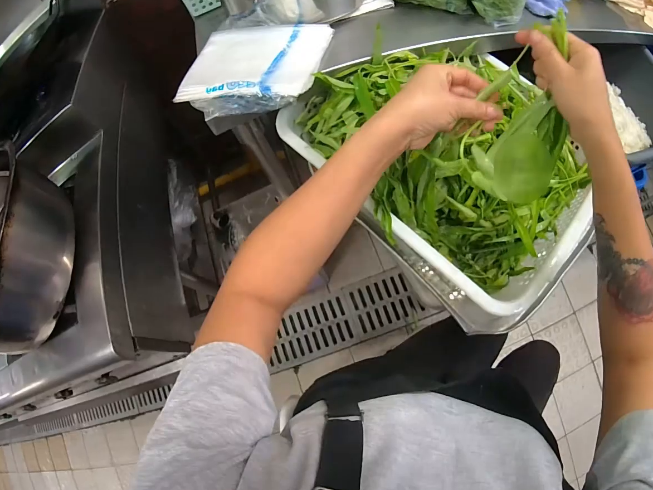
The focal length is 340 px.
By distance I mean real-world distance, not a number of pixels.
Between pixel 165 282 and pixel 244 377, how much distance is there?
474 millimetres

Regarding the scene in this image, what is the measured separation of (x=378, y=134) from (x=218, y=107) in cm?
25.3

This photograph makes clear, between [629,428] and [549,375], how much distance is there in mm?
470

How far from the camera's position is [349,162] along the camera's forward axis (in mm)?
286

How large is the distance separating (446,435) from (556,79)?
0.321 m

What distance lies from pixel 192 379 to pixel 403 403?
0.546ft

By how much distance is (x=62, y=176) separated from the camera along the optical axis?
20.90 inches

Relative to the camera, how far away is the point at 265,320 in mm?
300

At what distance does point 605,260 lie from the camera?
0.244 m

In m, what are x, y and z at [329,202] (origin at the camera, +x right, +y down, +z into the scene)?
(0.002, -0.037, 0.293)

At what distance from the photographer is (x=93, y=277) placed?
17.26 inches

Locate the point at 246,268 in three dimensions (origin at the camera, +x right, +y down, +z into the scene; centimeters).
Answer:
(-7.3, 2.0, 30.4)

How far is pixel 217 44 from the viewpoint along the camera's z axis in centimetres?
46.5

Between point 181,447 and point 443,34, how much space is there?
0.667 metres

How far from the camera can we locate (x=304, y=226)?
11.69 inches

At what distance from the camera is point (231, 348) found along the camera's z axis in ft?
0.815

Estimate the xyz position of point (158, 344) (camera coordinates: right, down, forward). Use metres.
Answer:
(-0.282, 0.157, 0.505)

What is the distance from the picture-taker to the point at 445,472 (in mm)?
196
